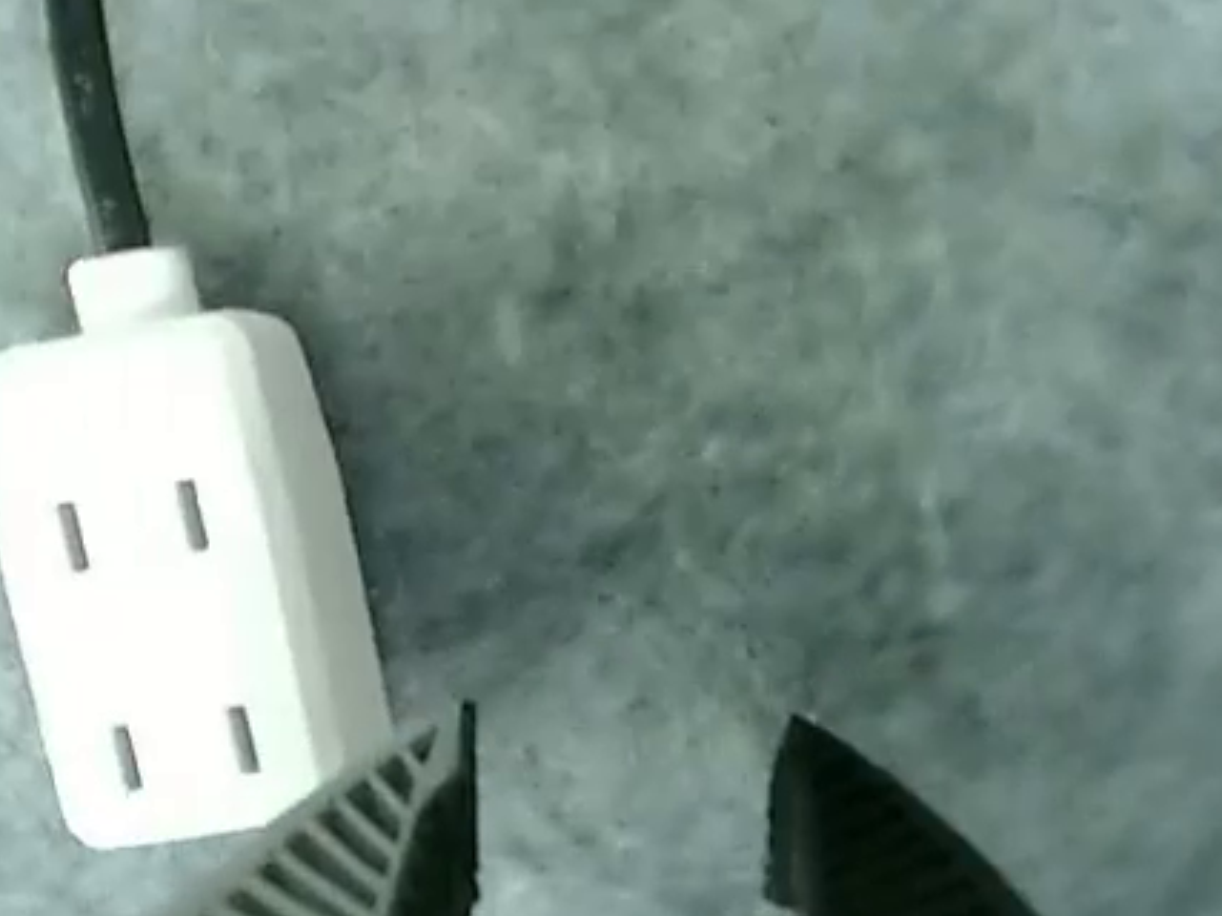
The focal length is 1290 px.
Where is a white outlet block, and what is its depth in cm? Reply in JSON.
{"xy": [178, 576], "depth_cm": 12.2}
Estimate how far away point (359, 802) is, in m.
0.110
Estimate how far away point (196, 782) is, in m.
0.126
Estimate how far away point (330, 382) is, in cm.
13.7
